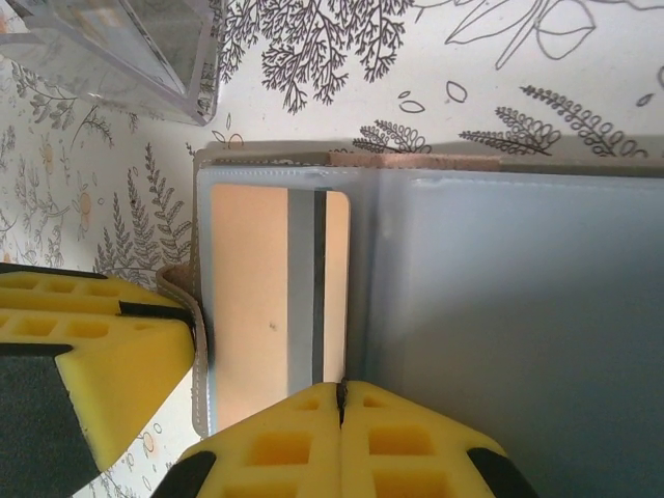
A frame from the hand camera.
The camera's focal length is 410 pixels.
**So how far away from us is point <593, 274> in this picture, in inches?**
2.5 inches

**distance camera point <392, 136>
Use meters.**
0.093 meters

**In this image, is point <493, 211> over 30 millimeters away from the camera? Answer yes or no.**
yes

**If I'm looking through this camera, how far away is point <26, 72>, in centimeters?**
24.7 centimeters

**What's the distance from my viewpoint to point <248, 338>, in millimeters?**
119 millimeters

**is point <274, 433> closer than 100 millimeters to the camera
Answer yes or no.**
yes

